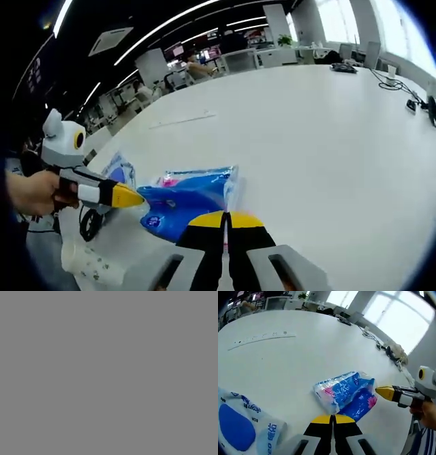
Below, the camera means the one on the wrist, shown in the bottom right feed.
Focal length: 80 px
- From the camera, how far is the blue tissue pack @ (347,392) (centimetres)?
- About 15.7 centimetres
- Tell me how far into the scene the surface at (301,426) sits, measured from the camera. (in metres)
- About 0.114 metres
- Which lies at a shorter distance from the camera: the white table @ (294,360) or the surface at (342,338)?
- The white table @ (294,360)
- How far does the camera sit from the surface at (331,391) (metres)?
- About 0.151 metres
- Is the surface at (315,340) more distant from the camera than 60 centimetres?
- No
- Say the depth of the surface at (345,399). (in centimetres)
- About 14.7 centimetres
